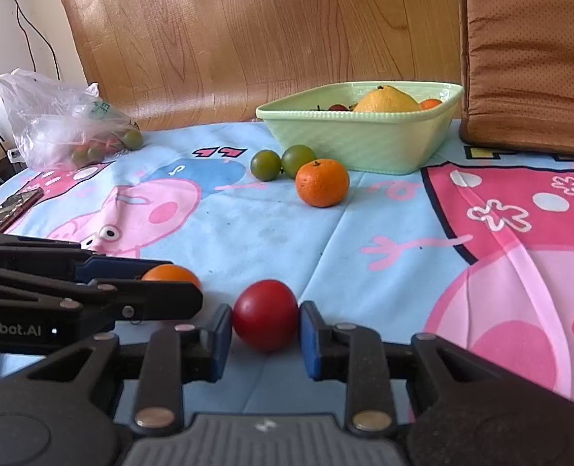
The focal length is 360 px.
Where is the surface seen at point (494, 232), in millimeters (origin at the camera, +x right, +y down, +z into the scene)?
(126, 0, 197)

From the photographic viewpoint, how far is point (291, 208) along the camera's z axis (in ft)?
0.89

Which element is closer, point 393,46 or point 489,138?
point 489,138

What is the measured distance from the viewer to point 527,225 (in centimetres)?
19.7

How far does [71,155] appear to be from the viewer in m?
0.50

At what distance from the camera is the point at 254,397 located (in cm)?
13.9

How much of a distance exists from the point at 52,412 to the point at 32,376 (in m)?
0.02

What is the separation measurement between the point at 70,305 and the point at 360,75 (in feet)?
1.63

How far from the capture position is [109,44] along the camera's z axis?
2.047 ft

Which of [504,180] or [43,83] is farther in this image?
[43,83]

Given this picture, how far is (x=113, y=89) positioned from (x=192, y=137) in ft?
1.14

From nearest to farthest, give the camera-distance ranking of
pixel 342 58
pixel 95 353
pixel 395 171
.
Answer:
pixel 95 353, pixel 395 171, pixel 342 58

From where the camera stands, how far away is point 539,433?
45mm

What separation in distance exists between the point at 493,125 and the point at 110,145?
527 millimetres

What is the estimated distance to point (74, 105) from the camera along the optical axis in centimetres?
50.0

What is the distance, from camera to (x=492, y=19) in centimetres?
35.3

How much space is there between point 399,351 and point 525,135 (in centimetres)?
31.7

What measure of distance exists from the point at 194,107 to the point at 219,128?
0.15 m

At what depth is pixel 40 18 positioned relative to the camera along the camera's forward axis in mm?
636

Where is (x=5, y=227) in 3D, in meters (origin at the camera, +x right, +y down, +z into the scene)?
(-0.347, -0.005, 0.358)

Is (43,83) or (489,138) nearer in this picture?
(489,138)

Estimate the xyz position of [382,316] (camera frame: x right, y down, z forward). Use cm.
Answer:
(4.5, 3.9, 16.5)

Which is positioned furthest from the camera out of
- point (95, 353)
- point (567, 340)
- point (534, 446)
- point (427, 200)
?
point (427, 200)
